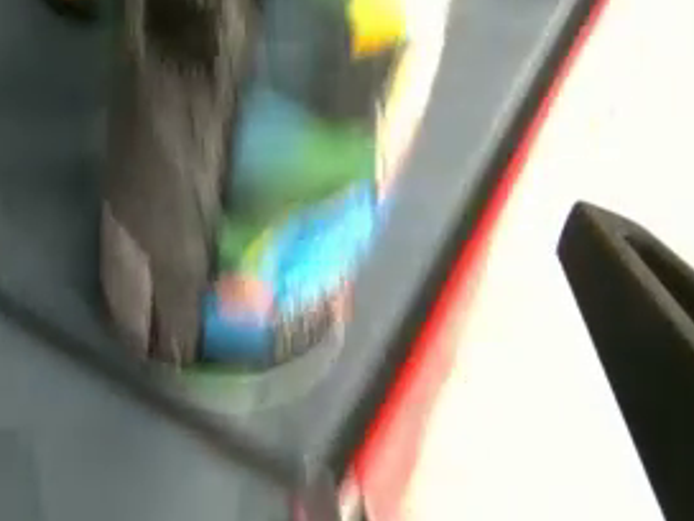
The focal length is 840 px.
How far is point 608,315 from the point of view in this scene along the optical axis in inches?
4.89

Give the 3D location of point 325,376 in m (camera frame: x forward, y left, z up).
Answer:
(0.219, 0.007, -0.030)

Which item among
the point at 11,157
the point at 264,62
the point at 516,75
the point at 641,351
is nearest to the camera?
the point at 641,351

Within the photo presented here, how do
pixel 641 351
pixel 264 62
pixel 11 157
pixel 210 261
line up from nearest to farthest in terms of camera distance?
pixel 641 351
pixel 264 62
pixel 210 261
pixel 11 157

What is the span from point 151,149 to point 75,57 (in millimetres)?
135

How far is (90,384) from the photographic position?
0.20 m

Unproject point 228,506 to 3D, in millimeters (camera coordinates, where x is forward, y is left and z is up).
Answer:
(193, 28, -57)

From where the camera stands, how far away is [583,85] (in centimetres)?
33.1

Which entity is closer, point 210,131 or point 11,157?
point 210,131

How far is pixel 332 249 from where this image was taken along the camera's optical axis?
0.18 meters

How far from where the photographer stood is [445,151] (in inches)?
11.05

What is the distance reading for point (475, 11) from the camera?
33.3cm

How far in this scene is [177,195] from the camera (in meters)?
0.16

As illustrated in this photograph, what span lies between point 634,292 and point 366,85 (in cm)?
5.8

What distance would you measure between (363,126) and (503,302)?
133 mm

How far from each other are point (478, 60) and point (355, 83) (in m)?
0.18

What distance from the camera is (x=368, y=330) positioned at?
23.0cm

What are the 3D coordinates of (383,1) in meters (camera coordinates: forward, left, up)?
(0.139, -0.005, 0.041)

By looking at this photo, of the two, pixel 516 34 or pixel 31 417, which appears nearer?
pixel 31 417

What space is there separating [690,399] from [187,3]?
9.1 centimetres

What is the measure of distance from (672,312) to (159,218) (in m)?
0.10

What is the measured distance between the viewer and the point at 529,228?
0.29 metres

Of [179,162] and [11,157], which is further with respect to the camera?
[11,157]
